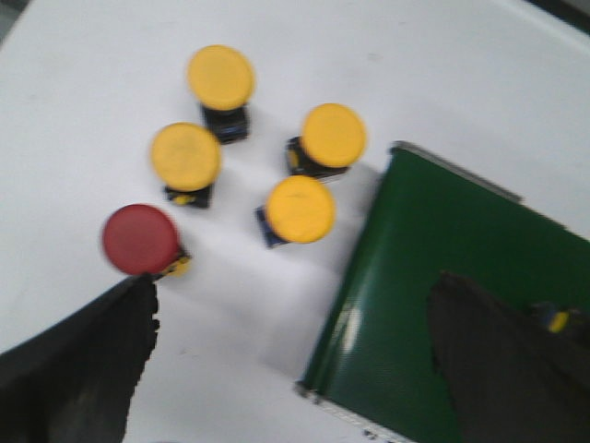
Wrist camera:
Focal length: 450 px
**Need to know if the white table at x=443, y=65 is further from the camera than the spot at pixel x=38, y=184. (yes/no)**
yes

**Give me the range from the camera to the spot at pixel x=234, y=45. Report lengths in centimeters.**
34.3

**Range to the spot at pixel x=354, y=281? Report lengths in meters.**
0.254

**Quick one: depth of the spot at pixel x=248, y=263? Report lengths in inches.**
12.4

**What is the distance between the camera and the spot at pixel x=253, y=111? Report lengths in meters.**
0.336

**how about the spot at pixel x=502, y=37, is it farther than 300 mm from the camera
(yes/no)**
yes

